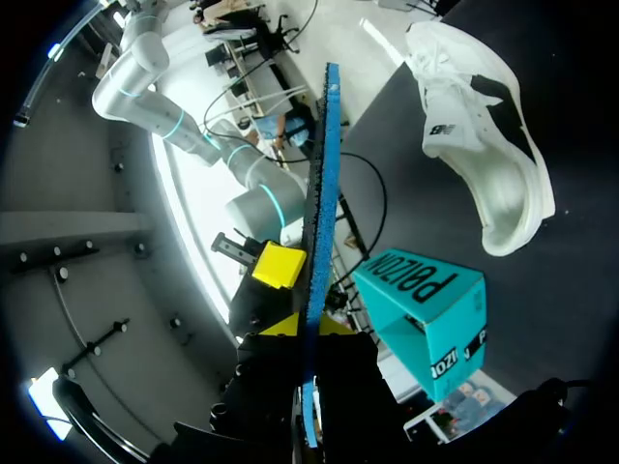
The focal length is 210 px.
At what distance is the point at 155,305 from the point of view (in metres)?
2.232

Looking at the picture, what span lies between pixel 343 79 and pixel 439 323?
2.091 metres

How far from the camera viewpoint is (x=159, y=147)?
7.984ft

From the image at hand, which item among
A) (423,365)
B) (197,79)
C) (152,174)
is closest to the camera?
(423,365)

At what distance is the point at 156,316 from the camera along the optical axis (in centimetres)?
214.4

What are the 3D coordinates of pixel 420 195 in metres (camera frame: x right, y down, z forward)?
(0.236, -0.089, 0.387)

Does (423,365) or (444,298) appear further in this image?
(423,365)

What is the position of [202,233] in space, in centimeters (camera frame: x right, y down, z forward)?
(-174.1, -6.4, 298.9)

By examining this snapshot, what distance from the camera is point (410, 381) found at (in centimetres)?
212.0

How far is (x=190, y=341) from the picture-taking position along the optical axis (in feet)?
8.504

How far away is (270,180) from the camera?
405 mm

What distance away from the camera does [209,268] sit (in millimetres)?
3052

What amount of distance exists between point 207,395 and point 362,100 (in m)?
4.294

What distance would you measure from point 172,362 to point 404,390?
3.264 meters

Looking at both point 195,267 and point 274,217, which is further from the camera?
point 195,267

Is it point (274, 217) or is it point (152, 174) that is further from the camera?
point (152, 174)

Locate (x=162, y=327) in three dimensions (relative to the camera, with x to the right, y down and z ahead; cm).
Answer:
(-213.1, 130.2, 217.9)

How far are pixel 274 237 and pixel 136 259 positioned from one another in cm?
311.7

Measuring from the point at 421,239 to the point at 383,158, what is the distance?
22.2cm

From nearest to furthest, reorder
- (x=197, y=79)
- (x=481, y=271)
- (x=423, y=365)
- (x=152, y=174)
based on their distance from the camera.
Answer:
(x=481, y=271), (x=423, y=365), (x=152, y=174), (x=197, y=79)

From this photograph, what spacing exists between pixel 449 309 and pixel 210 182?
11.164ft

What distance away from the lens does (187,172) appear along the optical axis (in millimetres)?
2863

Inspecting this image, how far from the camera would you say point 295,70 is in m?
2.319
